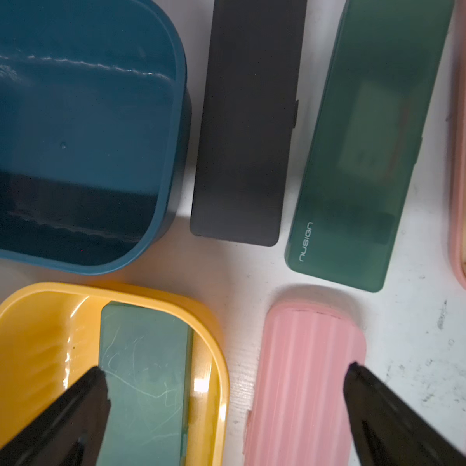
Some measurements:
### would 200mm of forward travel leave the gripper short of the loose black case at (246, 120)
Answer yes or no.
no

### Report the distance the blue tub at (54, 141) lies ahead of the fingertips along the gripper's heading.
~17.3cm

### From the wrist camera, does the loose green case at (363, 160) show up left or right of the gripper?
right

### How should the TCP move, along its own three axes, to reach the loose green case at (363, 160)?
right 9.6cm, up 4.6cm, forward 12.4cm

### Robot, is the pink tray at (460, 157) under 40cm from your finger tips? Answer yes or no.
yes

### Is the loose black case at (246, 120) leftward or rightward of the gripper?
right

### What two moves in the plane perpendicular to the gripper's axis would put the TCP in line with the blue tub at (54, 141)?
left 15.1cm, up 5.1cm

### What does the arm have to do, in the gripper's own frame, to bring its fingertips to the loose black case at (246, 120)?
right 1.4cm, up 6.9cm, forward 14.1cm

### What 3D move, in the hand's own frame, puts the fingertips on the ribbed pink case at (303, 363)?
right 5.9cm, down 8.6cm, forward 7.5cm

